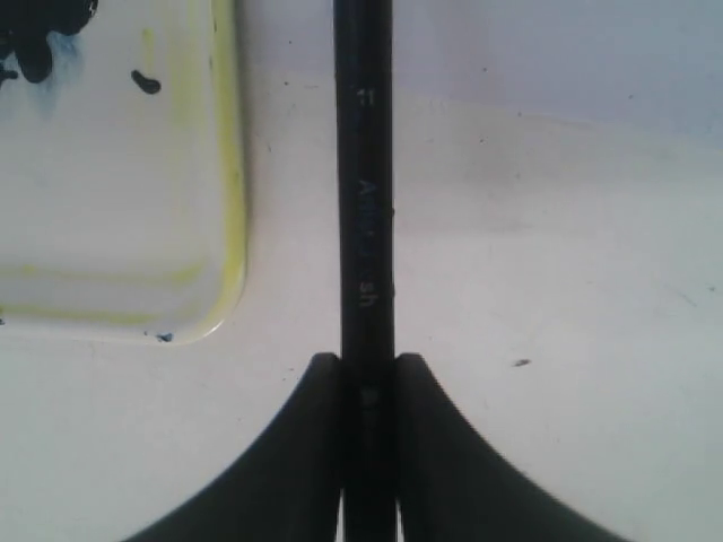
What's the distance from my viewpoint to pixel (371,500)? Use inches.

Estimated at 4.1 in.

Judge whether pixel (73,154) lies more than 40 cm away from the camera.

no

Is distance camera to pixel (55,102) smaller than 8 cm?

no

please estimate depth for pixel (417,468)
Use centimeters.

8.1 cm from the camera.

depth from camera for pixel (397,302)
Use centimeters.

About 18.4 cm.

